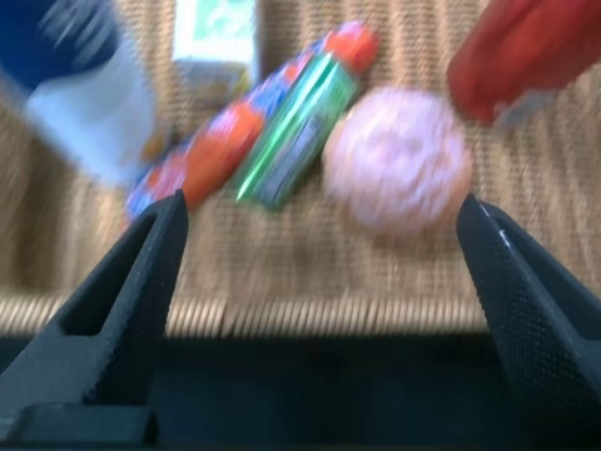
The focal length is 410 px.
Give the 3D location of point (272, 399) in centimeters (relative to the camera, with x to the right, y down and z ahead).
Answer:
(-1.5, 9.0, 20.9)

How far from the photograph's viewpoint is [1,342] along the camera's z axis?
21.2 cm

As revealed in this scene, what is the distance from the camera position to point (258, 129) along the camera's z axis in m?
0.216

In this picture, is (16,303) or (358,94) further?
(358,94)

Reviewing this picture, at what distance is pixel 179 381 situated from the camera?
0.688ft

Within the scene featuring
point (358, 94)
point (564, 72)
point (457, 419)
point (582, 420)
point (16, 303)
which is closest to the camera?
point (582, 420)

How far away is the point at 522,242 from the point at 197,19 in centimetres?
18.2

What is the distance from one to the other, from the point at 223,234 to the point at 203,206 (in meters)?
0.021

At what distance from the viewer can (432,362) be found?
0.217 meters

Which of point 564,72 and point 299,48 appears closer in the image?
point 564,72

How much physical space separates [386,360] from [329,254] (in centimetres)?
6.4

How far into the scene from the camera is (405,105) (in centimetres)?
18.6

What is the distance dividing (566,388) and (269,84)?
0.621ft

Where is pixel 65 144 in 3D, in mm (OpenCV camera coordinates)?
(-99, -34, 168)

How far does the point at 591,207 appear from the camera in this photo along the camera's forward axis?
241 mm

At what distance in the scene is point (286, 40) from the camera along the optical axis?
0.843ft

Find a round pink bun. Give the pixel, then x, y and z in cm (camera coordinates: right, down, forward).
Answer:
(397,176), at (4.3, -2.2, 18.0)

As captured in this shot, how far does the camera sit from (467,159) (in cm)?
18.7
